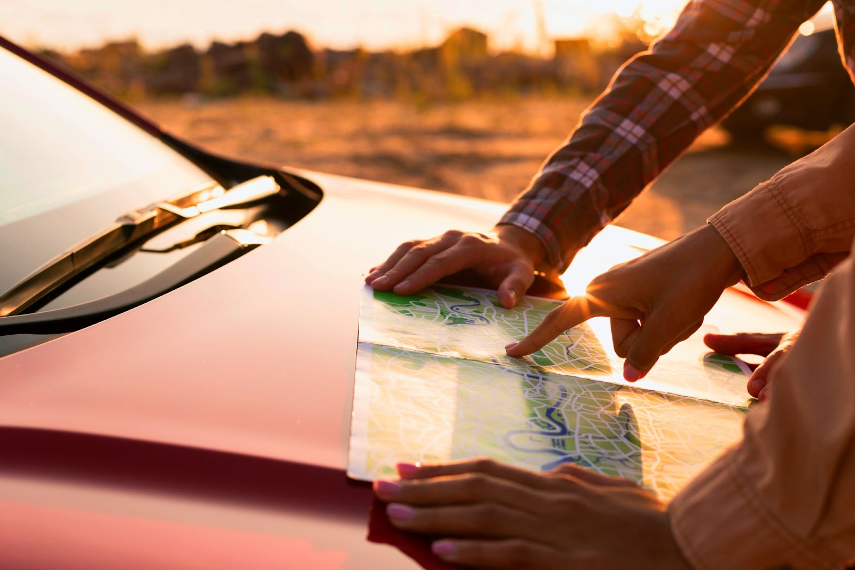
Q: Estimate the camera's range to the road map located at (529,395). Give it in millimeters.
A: 1095mm
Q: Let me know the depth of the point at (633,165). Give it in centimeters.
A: 156cm
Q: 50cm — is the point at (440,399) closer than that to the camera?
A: no
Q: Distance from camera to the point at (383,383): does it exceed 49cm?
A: yes
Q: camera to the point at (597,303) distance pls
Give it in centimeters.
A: 120cm
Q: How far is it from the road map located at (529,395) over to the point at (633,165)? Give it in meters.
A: 0.55m
